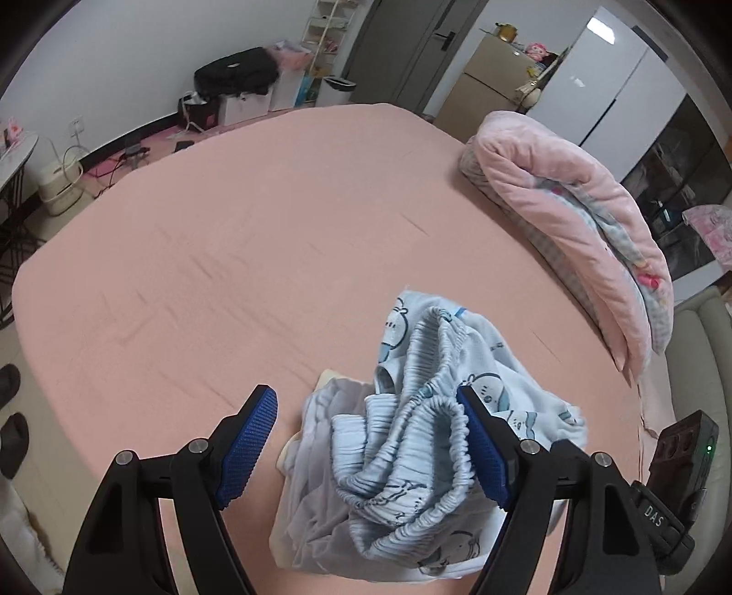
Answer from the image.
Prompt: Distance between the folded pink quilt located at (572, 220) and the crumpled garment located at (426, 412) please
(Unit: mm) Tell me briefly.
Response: Estimated: 780 millimeters.

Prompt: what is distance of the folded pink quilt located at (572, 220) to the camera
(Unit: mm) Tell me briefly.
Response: Depth: 586 millimeters.

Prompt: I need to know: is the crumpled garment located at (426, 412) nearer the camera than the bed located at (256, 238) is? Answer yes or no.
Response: yes

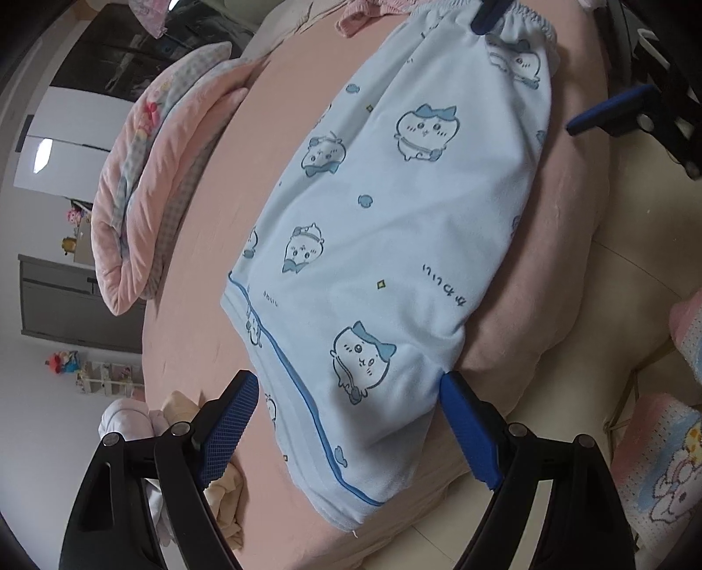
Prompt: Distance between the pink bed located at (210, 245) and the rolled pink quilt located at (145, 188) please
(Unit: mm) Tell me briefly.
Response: Estimated: 502 millimeters.

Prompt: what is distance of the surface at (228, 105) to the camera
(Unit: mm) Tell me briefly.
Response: Depth: 650 millimeters.

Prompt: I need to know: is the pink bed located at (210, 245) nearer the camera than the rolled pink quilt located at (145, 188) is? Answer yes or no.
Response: yes

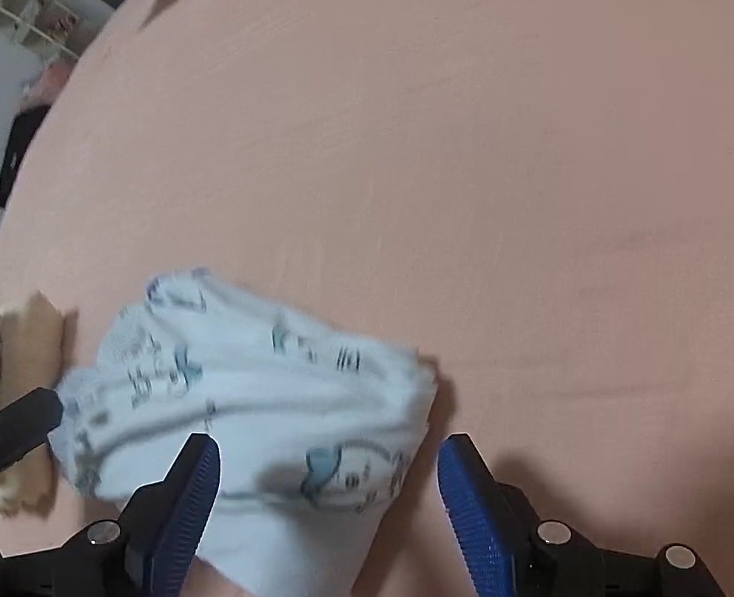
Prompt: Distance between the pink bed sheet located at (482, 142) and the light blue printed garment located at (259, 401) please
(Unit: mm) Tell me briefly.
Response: Estimated: 163 millimeters.

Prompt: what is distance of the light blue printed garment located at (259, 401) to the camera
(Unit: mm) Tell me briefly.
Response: Depth: 169 millimeters.

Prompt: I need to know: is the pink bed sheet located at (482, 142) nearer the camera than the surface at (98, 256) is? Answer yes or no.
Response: yes

